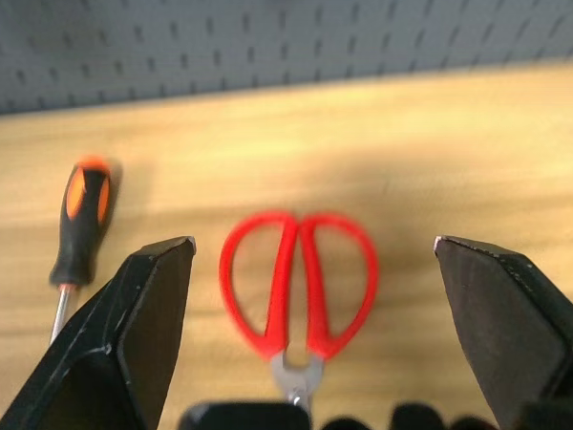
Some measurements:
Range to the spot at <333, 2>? 24.5 cm.
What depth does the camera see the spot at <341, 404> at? 17.8 cm.
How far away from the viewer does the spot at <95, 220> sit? 23.1 cm.
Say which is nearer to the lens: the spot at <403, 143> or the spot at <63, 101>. The spot at <403, 143>.
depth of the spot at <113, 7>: 25.1 cm.
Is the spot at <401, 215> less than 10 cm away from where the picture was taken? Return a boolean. False
